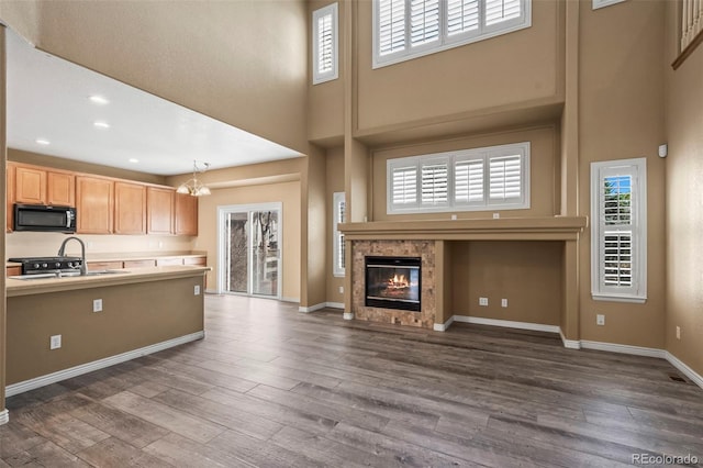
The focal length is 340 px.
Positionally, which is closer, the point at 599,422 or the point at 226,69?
the point at 599,422

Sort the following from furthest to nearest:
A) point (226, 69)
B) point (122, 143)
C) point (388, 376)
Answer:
point (122, 143)
point (226, 69)
point (388, 376)

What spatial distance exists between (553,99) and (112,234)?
7966 millimetres

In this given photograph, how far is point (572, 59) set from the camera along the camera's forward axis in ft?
13.3

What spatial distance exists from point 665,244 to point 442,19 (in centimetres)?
408

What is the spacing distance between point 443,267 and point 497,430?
2726 millimetres

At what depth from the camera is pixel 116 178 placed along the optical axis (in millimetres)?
6770

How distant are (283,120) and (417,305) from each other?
11.9 feet

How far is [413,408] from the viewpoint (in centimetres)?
259

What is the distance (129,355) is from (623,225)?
224 inches

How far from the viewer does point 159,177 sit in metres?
8.12

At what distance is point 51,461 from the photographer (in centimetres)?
199

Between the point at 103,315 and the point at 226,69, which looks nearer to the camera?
the point at 103,315

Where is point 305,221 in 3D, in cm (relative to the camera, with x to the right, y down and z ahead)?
(-81, -22, 598)

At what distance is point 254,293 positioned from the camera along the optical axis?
25.0 feet

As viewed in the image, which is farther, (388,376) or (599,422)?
(388,376)

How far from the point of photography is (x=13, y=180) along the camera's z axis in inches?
206

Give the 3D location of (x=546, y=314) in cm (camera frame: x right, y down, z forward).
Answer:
(278, 115, 479)

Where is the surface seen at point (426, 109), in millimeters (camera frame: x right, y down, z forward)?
(1115, -1848, 4984)

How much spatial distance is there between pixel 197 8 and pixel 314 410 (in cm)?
446

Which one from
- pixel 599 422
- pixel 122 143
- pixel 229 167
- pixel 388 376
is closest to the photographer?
pixel 599 422

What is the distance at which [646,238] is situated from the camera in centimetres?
372

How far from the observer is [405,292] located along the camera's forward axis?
5.19 metres
